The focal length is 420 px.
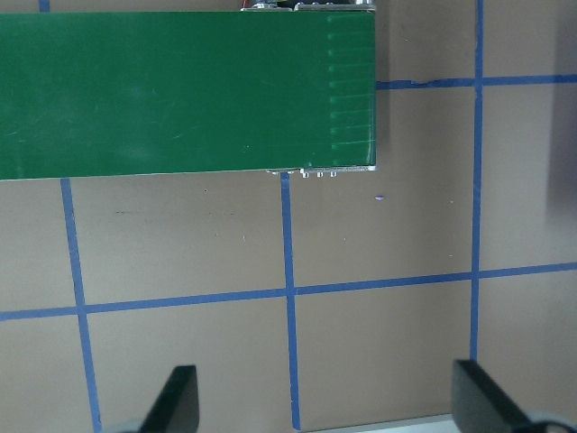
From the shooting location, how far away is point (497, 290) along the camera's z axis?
1.777ft

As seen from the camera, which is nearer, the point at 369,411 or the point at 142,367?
the point at 142,367

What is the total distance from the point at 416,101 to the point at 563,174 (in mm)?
216

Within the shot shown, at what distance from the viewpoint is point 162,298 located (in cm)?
49.4

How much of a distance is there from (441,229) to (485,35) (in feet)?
0.769

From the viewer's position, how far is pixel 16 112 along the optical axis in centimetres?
38.1

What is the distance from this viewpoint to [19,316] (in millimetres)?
479

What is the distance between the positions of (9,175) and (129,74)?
0.147 meters

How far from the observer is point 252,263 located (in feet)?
1.639

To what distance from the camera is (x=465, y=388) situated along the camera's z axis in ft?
0.436

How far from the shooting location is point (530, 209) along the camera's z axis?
20.84 inches

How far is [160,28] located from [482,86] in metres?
0.367

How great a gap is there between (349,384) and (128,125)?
407 mm

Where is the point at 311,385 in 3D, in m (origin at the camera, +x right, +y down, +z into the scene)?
(0.025, 0.217, 0.534)

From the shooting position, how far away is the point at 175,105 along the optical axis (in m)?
0.396

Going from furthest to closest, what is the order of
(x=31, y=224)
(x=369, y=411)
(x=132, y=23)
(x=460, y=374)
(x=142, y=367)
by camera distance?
(x=369, y=411) → (x=142, y=367) → (x=31, y=224) → (x=132, y=23) → (x=460, y=374)

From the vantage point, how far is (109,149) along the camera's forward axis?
0.394m

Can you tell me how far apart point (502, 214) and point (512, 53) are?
194 mm

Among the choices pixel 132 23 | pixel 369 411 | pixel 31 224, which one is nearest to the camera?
pixel 132 23

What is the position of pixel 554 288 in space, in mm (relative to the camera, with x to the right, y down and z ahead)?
(348, 96, 551)

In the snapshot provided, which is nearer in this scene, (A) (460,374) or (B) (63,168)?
(A) (460,374)

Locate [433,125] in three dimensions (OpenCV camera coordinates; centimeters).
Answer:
(16.8, -10.8, 49.7)
